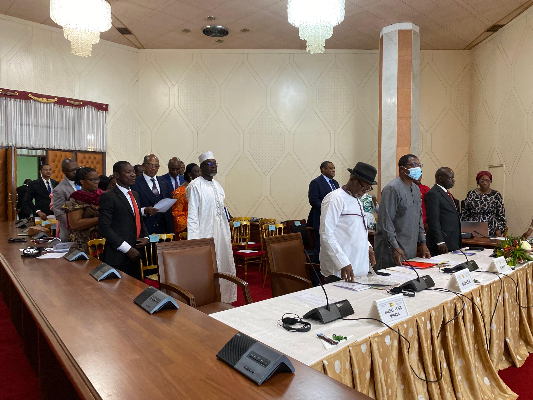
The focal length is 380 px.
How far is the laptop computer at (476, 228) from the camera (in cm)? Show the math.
Edge pixels: (461, 228), (488, 229)
True span across the line of sight ≈ 32.1 cm
Apparent span = √((488 − 461)² + (229 − 228)²) = 27 px
Distance from the camera = focal length × true span ÷ apparent span = 380 × 32.1 ÷ 27 = 451.8 cm
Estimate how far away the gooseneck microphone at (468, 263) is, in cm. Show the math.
Edge pixels: (444, 232), (444, 272)
True span across the line of sight ≈ 28.7 cm
Apparent span = 272 − 232 = 40 px
Distance from the camera = focal length × true span ÷ apparent span = 380 × 28.7 ÷ 40 = 272.6 cm
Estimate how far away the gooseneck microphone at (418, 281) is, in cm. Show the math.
Edge pixels: (396, 249), (396, 293)
True span across the line of sight ≈ 26.1 cm
Apparent span = 293 − 249 = 44 px
Distance from the camera = focal length × true span ÷ apparent span = 380 × 26.1 ÷ 44 = 225.4 cm
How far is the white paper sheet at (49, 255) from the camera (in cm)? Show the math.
Edge pixels: (35, 258), (67, 252)
True span across the line of sight ≈ 26.9 cm
Apparent span = √((67 − 35)² + (258 − 252)²) = 33 px
Distance from the camera = focal length × true span ÷ apparent span = 380 × 26.9 ÷ 33 = 309.8 cm
